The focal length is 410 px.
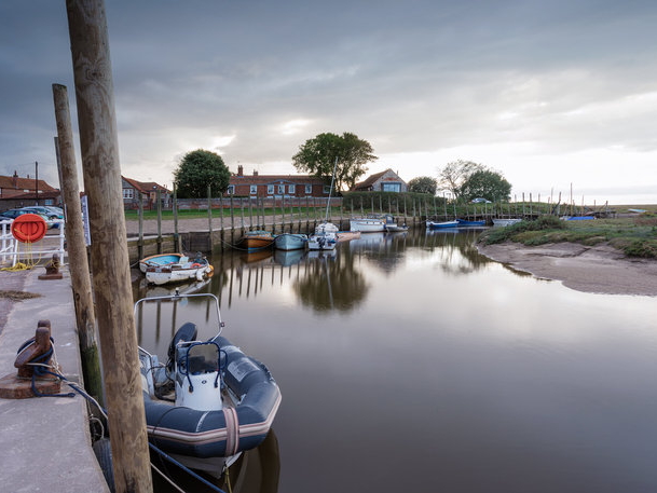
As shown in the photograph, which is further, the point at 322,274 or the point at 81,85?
the point at 322,274

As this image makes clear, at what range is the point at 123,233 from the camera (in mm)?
2733

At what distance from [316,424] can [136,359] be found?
390 centimetres

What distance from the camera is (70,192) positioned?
621cm

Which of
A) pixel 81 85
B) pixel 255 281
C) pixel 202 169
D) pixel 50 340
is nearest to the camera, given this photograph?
pixel 81 85

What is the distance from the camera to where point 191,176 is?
47.6 meters

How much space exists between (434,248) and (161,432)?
98.3 ft

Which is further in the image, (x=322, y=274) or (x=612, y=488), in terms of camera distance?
(x=322, y=274)

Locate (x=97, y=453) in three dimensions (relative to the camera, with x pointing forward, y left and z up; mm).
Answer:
(3835, 2143, -1924)

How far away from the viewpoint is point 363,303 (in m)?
14.0

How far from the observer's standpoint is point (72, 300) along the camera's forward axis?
776 centimetres

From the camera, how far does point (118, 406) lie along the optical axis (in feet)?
9.11

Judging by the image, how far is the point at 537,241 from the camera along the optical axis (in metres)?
26.3

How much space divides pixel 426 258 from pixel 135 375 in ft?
81.7

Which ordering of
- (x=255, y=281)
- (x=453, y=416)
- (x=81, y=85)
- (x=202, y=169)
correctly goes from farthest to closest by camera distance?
(x=202, y=169) > (x=255, y=281) > (x=453, y=416) > (x=81, y=85)

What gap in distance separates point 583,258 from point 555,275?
4418mm

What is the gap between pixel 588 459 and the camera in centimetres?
522

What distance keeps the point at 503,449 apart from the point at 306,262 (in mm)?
19190

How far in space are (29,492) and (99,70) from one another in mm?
2728

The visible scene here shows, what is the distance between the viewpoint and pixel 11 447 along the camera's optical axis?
10.3 ft

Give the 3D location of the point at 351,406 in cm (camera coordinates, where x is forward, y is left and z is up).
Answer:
(664, -37, -259)

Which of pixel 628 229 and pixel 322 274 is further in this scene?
pixel 628 229

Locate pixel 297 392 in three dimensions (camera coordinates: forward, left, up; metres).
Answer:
(7.11, 0.54, -2.53)
